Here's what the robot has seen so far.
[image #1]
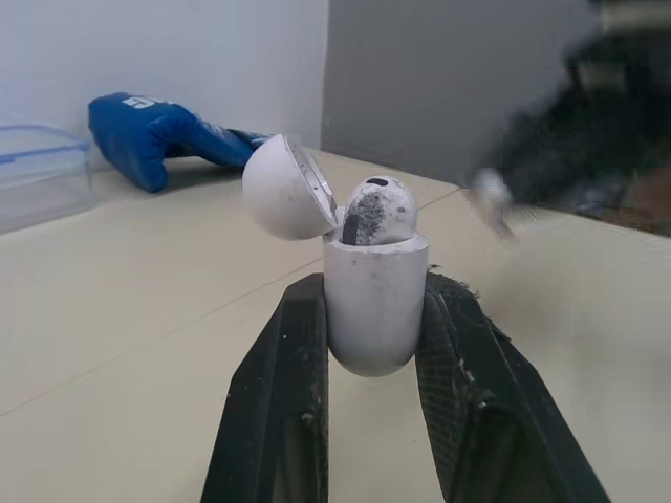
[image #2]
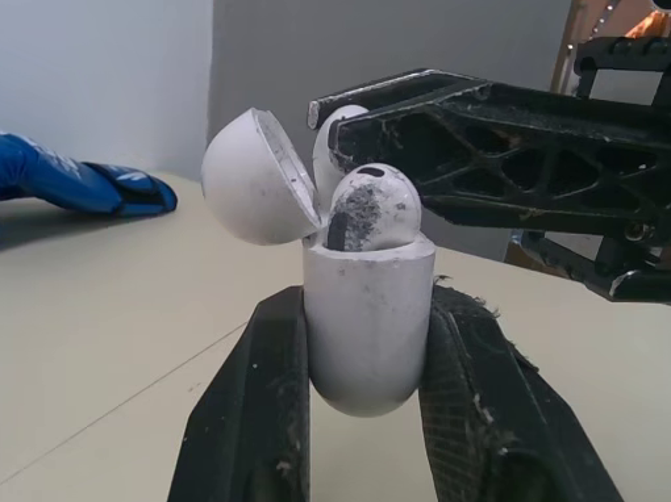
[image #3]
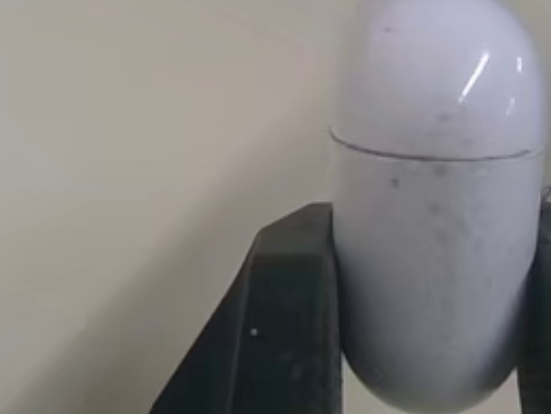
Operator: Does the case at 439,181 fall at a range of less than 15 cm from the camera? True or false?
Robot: true
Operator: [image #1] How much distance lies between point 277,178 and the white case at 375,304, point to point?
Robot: approximately 2.8 cm
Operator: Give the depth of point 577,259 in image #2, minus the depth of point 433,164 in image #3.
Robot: 5.7 cm
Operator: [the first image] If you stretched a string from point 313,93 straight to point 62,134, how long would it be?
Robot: approximately 51.4 cm
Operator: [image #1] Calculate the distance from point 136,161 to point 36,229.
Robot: approximately 13.0 cm
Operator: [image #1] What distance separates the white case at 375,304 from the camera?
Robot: approximately 7.3 cm
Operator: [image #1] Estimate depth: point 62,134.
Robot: approximately 47.1 cm
